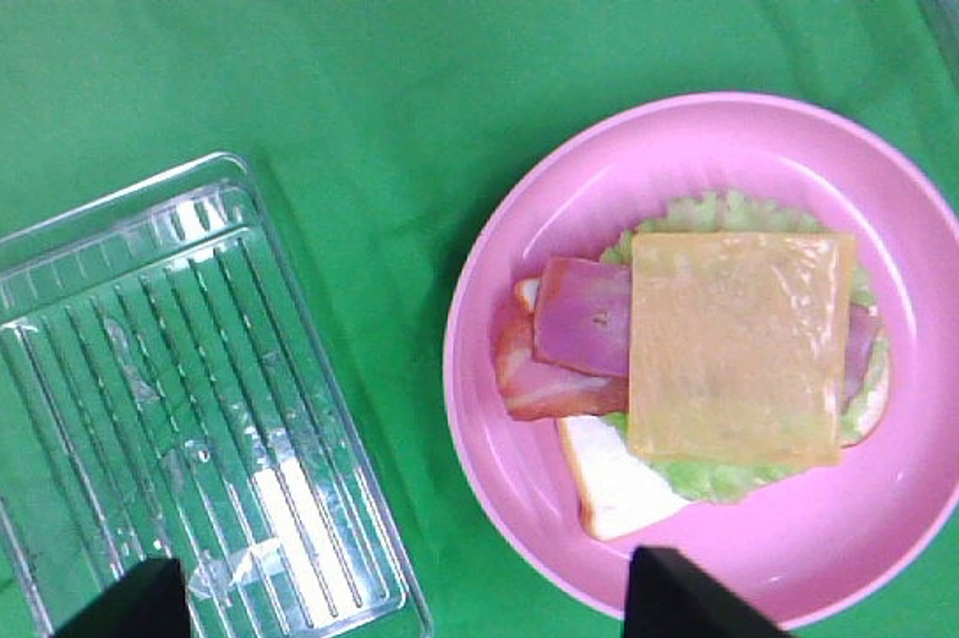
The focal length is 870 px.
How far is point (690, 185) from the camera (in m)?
0.357
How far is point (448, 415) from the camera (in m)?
0.333
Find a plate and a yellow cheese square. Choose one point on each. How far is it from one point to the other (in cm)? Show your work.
Plate: pixel (822, 536), depth ~ 35.8 cm
Yellow cheese square: pixel (741, 312), depth ~ 33.2 cm
Difference in the image plane ~ 9.9 cm
Depth difference = 35.8 - 33.2 = 2.6 cm
Straight-line distance = sqrt(difference in the image plane**2 + depth difference**2) = sqrt(9.9**2 + 2.6**2) = 10.2 cm
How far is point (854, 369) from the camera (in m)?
0.334
